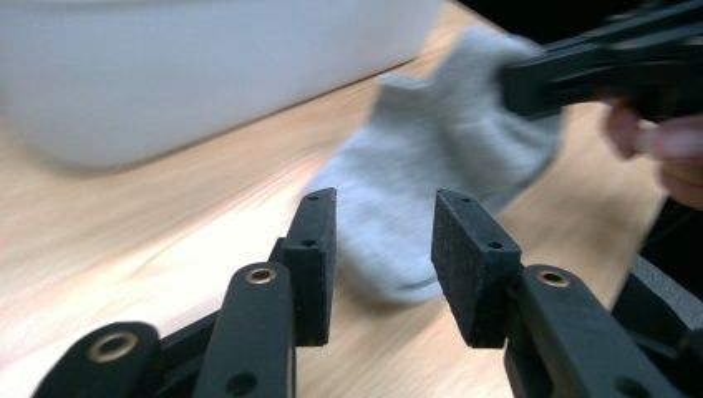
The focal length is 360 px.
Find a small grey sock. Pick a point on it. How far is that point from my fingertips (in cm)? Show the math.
Where the fingertips would meet: at (382, 223), depth ≈ 11.4 cm
Small grey sock: at (440, 138), depth ≈ 17.4 cm
Ahead = object depth − fingertip depth = 17.4 − 11.4 = 6.0 cm
Right of the fingertips ≈ 3.3 cm
Down from the fingertips ≈ -3.7 cm
Total distance = √(ahead² + right² + down²) = √(6.0² + 3.3² + (-3.7)²) = 7.8 cm
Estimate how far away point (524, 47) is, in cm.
15.5
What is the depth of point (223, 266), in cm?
14.2
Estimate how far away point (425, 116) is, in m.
0.176
